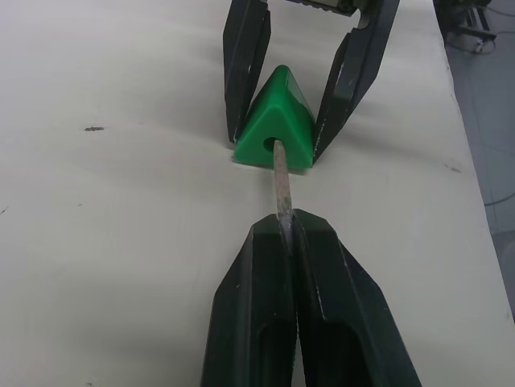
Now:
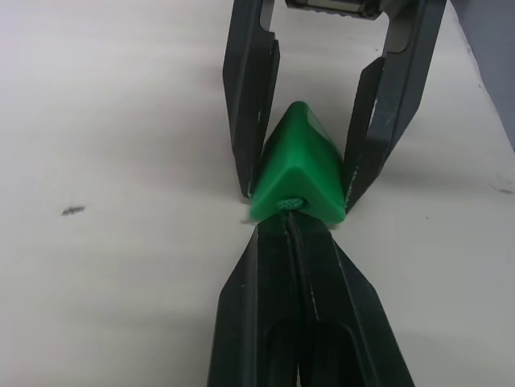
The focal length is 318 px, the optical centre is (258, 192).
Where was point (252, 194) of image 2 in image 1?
moved
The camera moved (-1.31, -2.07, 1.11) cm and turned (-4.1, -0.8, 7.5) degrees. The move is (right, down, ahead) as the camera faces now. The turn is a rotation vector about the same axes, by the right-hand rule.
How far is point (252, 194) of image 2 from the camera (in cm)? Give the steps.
Same point in image 1: it moved, so can't triangulate
Depth by eye: about 10.1 cm
